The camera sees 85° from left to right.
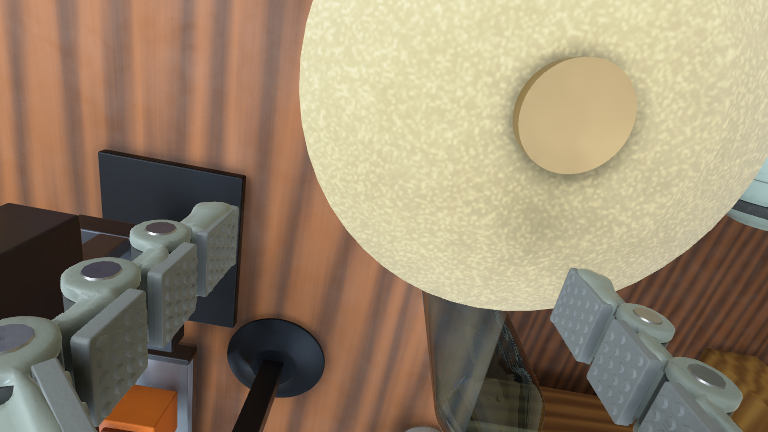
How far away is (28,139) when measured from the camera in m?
0.408

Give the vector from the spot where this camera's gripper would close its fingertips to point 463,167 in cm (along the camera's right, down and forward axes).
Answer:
(2.5, -3.6, 1.1)

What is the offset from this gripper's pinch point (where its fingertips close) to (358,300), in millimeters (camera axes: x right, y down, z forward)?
(-35, 77, 316)

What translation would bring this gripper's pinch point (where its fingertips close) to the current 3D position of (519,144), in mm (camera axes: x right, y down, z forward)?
(44, -44, 5)

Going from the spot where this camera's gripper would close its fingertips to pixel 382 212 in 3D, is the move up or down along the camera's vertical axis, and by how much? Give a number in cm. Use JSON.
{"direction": "up", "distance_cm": 1.9}

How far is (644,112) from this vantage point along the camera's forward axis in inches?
5.93

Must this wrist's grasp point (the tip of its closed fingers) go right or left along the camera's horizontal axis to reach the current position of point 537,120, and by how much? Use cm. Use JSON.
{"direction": "right", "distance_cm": 4.7}

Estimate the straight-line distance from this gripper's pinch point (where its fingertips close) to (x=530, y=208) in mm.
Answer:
58

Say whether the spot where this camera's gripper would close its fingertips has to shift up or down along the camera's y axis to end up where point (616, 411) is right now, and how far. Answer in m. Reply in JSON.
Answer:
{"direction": "down", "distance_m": 0.035}

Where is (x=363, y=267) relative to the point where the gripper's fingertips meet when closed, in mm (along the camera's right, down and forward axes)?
(-28, 38, 301)

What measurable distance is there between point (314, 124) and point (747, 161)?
0.185 metres

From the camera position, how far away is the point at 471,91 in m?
0.150

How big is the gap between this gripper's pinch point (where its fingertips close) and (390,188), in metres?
0.039

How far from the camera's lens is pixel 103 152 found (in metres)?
0.399

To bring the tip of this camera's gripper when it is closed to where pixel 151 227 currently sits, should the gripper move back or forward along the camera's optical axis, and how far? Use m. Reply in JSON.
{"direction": "back", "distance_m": 0.034}

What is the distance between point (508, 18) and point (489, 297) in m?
0.127

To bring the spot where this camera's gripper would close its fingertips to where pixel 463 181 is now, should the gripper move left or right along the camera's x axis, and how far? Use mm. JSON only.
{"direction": "right", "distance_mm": 25}

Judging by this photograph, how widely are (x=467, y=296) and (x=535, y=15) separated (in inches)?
5.09

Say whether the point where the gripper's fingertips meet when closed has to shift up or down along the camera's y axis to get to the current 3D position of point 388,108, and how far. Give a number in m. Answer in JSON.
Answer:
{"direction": "up", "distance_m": 0.058}

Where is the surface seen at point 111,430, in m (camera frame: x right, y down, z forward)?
(-0.289, 0.227, 0.441)
